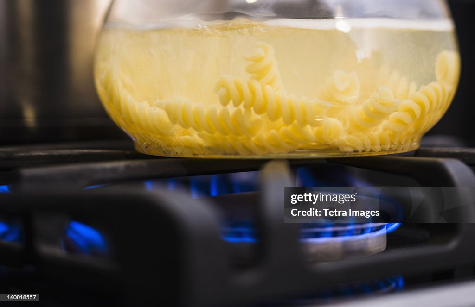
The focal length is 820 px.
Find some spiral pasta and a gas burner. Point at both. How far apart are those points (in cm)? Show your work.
Spiral pasta: at (271, 102), depth ≈ 36.7 cm
Gas burner: at (317, 241), depth ≈ 35.3 cm
Gap in the image plane ≈ 6.3 cm
Depth gap = 36.7 - 35.3 = 1.4 cm
Total distance = √(gap in the image plane² + depth gap²) = √(6.3² + 1.4²) = 6.5 cm
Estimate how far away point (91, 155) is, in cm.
43.3
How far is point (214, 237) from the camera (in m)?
0.294
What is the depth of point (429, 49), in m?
0.419
